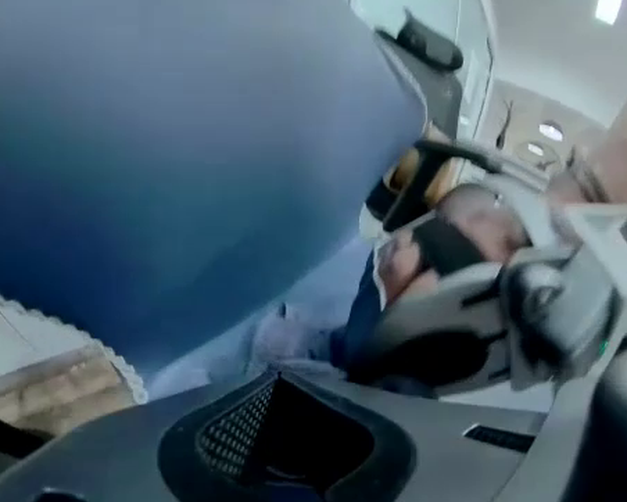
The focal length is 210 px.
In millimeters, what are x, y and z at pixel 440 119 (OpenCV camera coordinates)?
(501, -504, 714)

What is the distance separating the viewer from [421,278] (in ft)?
0.274

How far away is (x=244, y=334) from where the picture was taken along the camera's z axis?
0.505 ft

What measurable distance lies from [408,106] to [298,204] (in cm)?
23.4

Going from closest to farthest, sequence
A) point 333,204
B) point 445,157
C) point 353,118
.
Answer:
point 353,118
point 333,204
point 445,157

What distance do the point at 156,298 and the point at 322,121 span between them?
0.163m

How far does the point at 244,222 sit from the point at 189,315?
70 millimetres

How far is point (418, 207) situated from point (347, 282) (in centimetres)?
38.2

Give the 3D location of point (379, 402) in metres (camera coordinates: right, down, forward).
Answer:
(0.026, 0.053, 0.064)

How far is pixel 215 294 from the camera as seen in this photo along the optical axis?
0.127 m

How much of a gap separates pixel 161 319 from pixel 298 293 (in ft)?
0.447

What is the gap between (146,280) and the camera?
0.265ft

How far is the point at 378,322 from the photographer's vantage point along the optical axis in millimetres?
90

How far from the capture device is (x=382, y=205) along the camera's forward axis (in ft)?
2.040

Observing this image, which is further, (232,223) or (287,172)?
(287,172)

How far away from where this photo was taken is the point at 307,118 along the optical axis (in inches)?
5.26

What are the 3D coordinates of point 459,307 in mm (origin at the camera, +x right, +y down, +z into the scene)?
(60, 21, 77)

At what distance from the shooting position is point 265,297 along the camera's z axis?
0.182 m

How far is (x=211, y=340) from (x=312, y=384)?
0.316 ft

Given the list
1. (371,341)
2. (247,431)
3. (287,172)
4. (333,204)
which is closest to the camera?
(247,431)

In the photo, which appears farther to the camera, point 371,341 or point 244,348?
point 244,348

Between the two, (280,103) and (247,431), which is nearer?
(247,431)

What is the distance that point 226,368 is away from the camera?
0.126m
